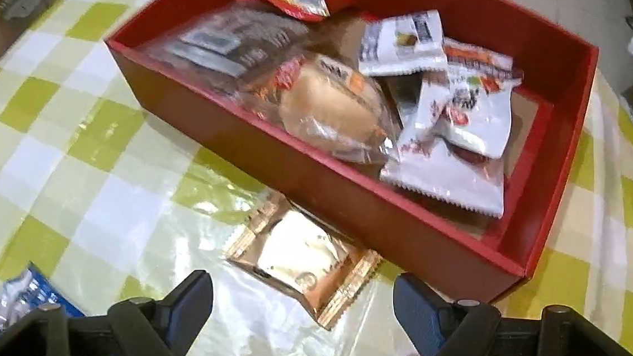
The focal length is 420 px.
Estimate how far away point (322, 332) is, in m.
0.218
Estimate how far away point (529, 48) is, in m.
0.257
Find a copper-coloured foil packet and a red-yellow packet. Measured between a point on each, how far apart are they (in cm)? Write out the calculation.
Copper-coloured foil packet: at (305, 260), depth ≈ 22.9 cm
Red-yellow packet: at (312, 0), depth ≈ 27.3 cm
Offset across the image ≈ 17.2 cm
Depth offset = 27.3 − 22.9 = 4.4 cm
Straight-line distance = √(offset across the image² + depth offset²) = √(17.2² + 4.4²) = 17.8 cm
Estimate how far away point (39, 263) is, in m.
0.245
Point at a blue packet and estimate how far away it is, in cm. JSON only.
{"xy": [29, 290], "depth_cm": 22.2}
